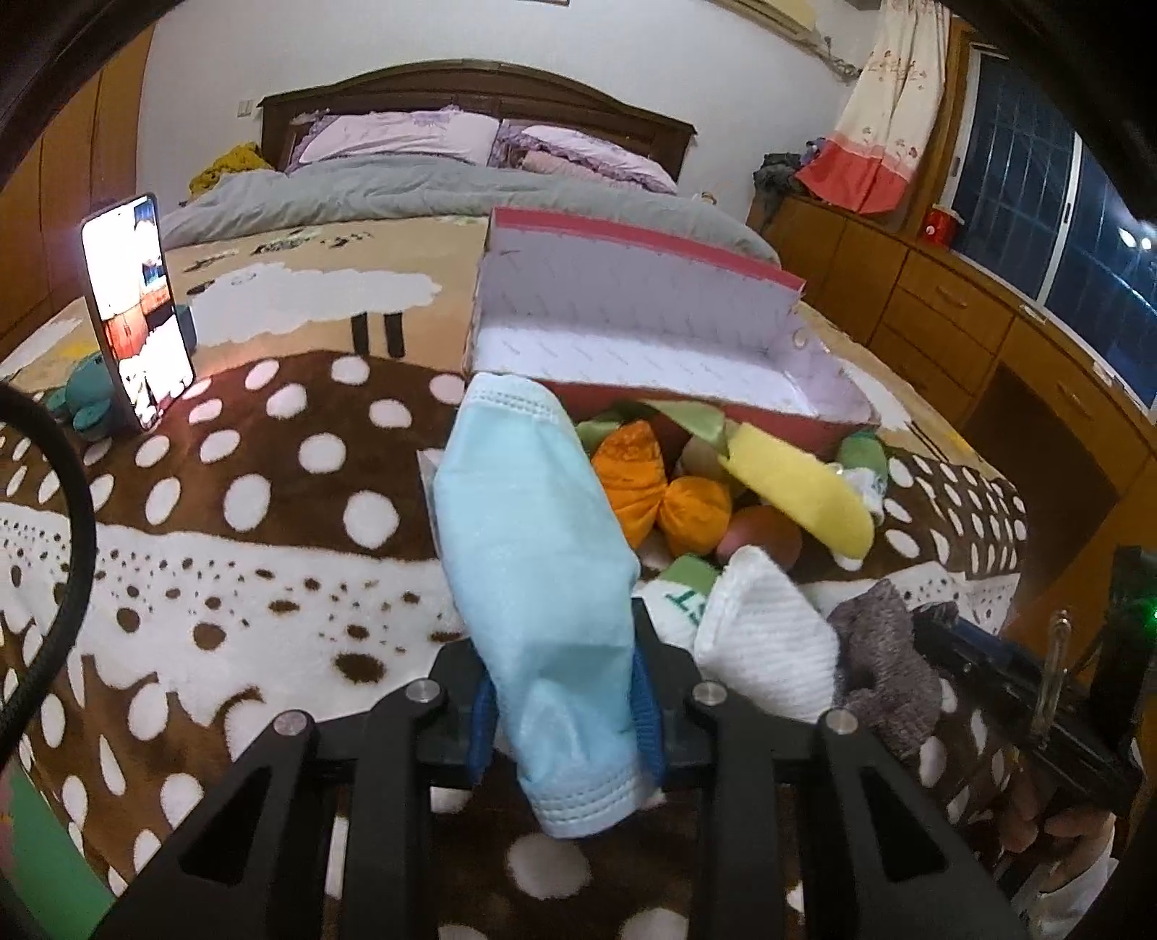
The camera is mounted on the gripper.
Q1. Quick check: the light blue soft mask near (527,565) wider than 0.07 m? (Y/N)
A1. N

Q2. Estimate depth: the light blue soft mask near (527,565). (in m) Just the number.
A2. 0.094

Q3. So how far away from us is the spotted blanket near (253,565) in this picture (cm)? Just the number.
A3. 15.2

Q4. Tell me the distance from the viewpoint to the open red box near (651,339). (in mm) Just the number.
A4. 351

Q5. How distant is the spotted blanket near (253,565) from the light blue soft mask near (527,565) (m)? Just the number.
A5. 0.135

